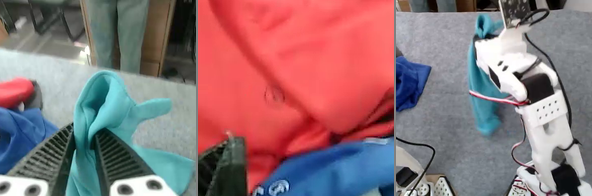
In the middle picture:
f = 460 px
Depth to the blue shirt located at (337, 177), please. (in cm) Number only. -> 22.9
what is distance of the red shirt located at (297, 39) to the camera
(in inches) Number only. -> 10.0
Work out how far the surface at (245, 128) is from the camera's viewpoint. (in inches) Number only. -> 9.7
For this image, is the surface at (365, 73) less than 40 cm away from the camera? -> Yes
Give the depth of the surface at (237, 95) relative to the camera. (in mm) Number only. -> 247
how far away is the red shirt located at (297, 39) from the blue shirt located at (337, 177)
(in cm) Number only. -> 7.7
